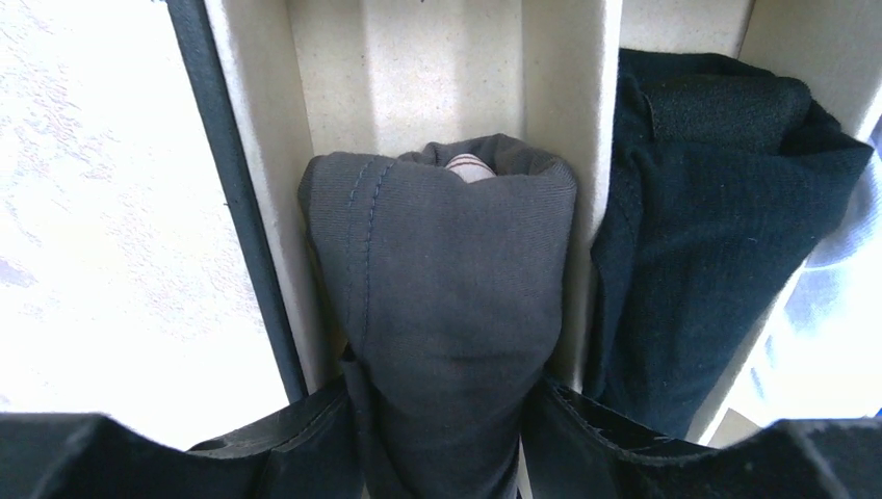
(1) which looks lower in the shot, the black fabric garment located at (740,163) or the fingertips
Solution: the fingertips
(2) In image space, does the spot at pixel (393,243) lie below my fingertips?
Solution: no
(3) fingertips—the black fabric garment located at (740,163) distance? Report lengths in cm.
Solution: ~9.9 centimetres
